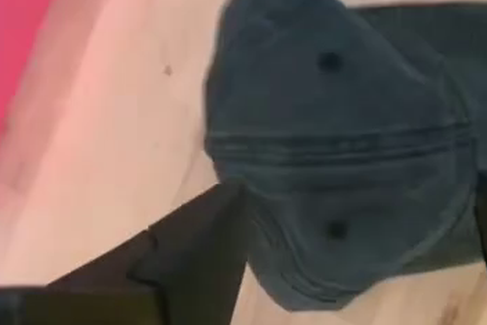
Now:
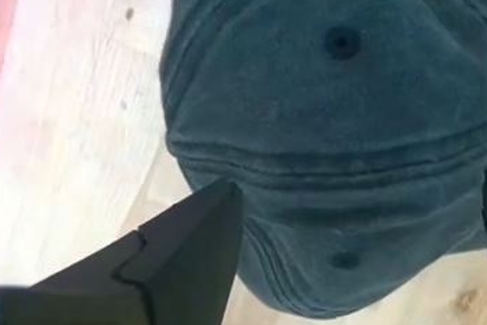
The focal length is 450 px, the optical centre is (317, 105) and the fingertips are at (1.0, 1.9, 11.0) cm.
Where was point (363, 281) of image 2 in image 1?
[347, 250]
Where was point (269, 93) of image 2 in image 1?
[280, 97]
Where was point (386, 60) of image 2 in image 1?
[362, 75]
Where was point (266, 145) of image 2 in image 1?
[278, 133]
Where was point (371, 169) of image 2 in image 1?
[354, 149]
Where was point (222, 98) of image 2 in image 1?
[247, 103]
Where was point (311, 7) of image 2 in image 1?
[309, 40]
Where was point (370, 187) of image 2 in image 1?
[354, 164]
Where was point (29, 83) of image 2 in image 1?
[81, 129]
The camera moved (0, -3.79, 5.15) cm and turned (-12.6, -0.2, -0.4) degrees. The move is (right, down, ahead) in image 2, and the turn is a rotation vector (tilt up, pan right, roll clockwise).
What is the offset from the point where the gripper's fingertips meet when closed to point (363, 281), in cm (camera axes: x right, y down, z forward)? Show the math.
In image 1: (347, 250)
Lens distortion: small
With the camera's turn undone = (347, 250) rotated by (12.6, 0.2, 0.4) degrees = (347, 147)
Shift in y = 147 - 281 = -134 px
Pixels from centre = 147 - 105 = 42 px
Depth = (focal length × move down - pixels from centre × move ahead) / shift = (450 × (-3.79) - 42 × 5.15) / (-134) = (-1705.5 - 216.3) / (-134) = -1921.8 / (-134) = 14.3 cm
Right of the camera = (x - centre x) × depth / focal length = (363 - 317) × 14.3 / 450 = 1.5 cm
Down from the camera = (y - centre y) × depth / focal length = (281 - 105) × 14.3 / 450 = 5.6 cm
From the fingertips = (right, down, depth) - fingertips = (1.5, 5.6, 14.3) - (1.0, 1.9, 11.0) = (0.5, 3.7, 3.3) cm
Would closing now pinch that exact spot? no
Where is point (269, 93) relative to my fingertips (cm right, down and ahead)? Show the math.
In image 1: (280, 97)
Lens distortion: small
With the camera's turn undone = (280, 97) rotated by (12.6, 0.2, 0.4) degrees = (281, -4)
Shift in y = -4 - 93 = -97 px
Pixels from centre = -4 - 105 = -109 px
Depth = (focal length × move down - pixels from centre × move ahead) / shift = (450 × (-3.79) - (-109) × 5.15) / (-97) = (-1705.5 - (-561.35)) / (-97) = -1144.15 / (-97) = 11.8 cm
Right of the camera = (x - centre x) × depth / focal length = (269 - 317) × 11.8 / 450 = -1.3 cm
Down from the camera = (y - centre y) × depth / focal length = (93 - 105) × 11.8 / 450 = -0.3 cm
From the fingertips = (right, down, depth) - fingertips = (-1.3, -0.3, 11.8) - (1.0, 1.9, 11.0) = (-2.3, -2.2, 0.8) cm
Would closing now pinch that exact spot? no
